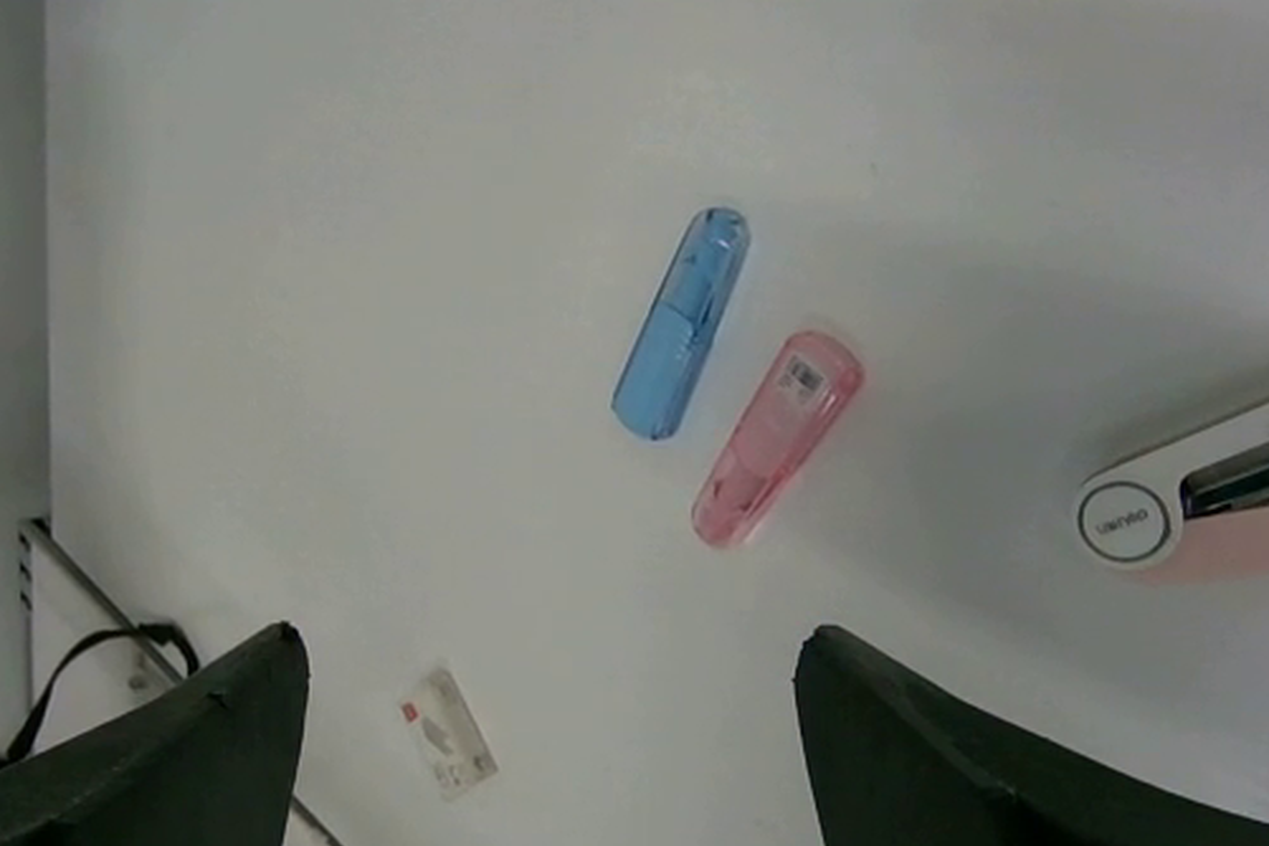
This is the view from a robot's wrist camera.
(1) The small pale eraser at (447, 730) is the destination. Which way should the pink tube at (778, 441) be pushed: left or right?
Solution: left
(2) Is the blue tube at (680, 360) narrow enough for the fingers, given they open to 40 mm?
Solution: Yes
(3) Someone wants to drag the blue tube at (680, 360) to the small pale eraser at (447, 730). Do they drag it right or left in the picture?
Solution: left
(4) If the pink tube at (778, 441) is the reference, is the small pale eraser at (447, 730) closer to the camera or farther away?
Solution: farther
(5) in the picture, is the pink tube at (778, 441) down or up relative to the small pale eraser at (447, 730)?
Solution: up
